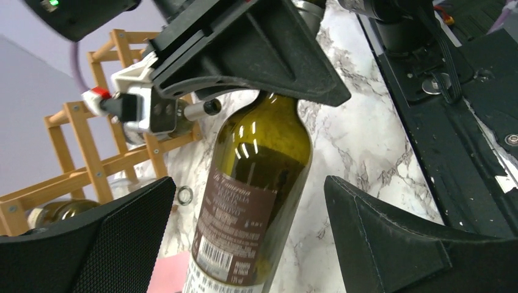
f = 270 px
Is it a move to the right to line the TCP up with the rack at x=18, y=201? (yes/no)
No.

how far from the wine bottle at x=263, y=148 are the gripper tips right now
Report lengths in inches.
Roughly 1.3 inches.

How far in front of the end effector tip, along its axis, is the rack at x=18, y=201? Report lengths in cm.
Roughly 8.2 centimeters.

